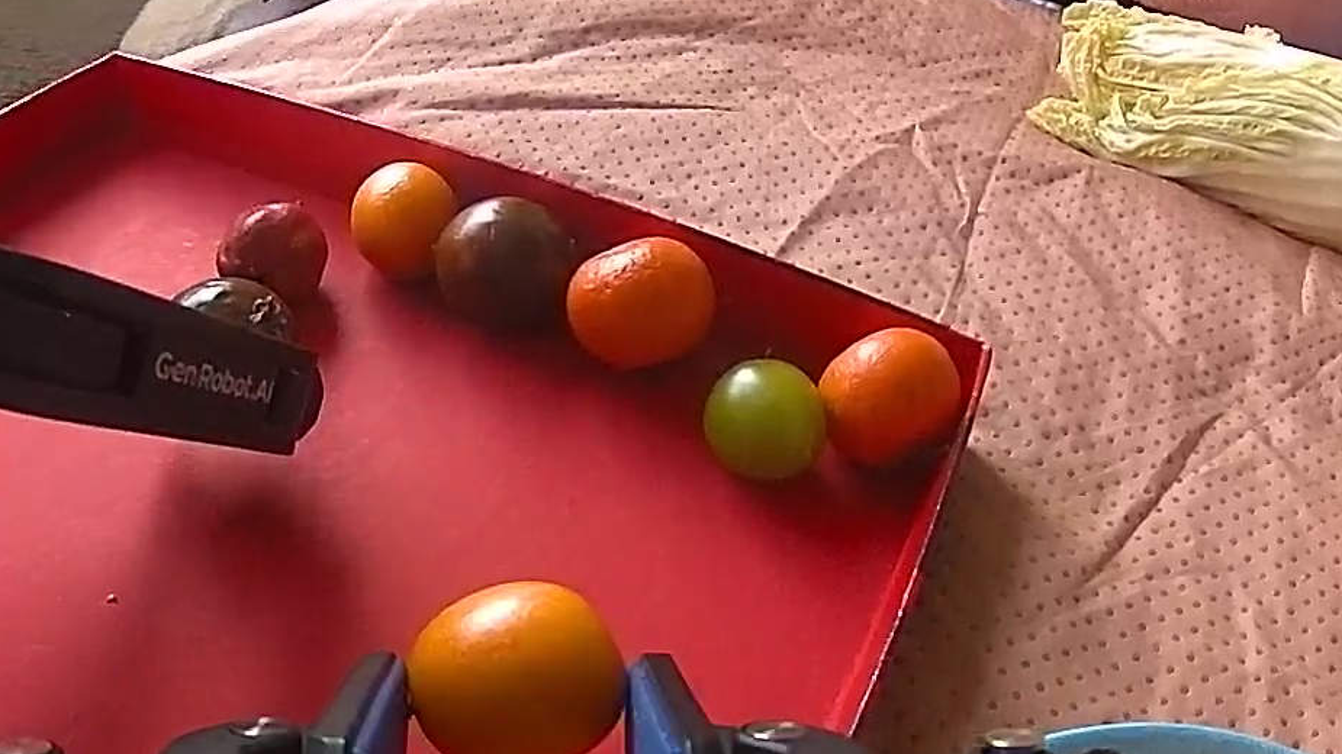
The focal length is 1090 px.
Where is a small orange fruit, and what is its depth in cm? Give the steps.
Location: (894, 390)
Edges: (859, 341), (916, 447)
Size in the image = √((916 − 859)² + (447 − 341)²) = 120 px
True size ≈ 3.1 cm
Distance from the camera = focal length × true size ÷ size in the image = 1090 × 3.1 ÷ 120 = 28.2 cm
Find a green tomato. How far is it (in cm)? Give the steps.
Location: (765, 416)
Edges: (704, 419), (824, 419)
Size in the image = 824 − 704 = 120 px
True size ≈ 3.0 cm
Distance from the camera = focal length × true size ÷ size in the image = 1090 × 3.0 ÷ 120 = 27.2 cm
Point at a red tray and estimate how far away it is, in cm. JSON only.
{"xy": [96, 593], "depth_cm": 24.6}
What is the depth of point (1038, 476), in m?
0.281
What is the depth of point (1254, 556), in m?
0.250
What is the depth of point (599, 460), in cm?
28.0
